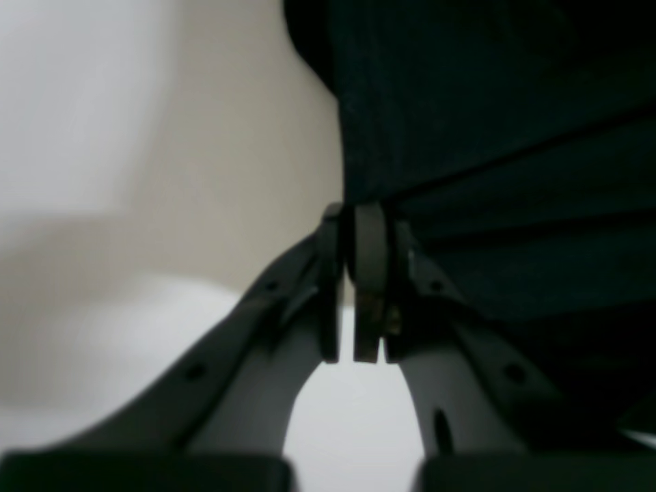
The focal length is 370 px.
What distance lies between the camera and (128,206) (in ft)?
0.611

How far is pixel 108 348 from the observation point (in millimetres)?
191

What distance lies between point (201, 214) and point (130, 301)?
2.18 inches

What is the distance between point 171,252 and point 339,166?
9.1 centimetres

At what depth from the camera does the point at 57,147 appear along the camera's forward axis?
0.187 m

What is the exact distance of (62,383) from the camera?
0.640 feet

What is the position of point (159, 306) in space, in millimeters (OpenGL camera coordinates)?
(-81, -29, -187)

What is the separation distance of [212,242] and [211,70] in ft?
0.263

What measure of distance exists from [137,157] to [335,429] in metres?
0.161

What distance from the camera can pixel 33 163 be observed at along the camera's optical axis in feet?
0.618

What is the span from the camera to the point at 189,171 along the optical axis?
183 mm

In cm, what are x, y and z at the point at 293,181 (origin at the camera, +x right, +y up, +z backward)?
(-1.6, 3.1, -17.8)

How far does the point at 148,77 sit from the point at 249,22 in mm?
54

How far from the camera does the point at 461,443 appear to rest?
6.6cm

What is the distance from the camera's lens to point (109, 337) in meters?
0.191

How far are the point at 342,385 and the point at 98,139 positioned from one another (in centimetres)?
16.4

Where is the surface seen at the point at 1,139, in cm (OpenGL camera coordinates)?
(-15.4, 5.1, -18.9)

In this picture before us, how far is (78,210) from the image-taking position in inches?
7.41
